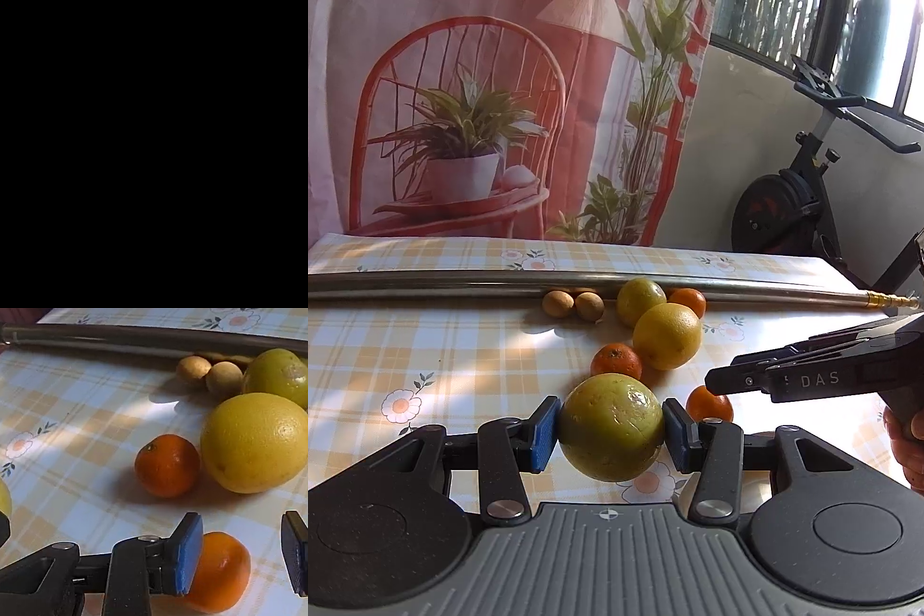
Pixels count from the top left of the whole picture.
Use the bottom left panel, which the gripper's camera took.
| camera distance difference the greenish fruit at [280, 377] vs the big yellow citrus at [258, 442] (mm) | 32 |
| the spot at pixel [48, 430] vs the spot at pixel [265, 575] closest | spot at pixel [265, 575] |
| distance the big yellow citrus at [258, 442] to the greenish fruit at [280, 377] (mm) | 57 |
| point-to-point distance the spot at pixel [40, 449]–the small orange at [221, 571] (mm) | 207 |
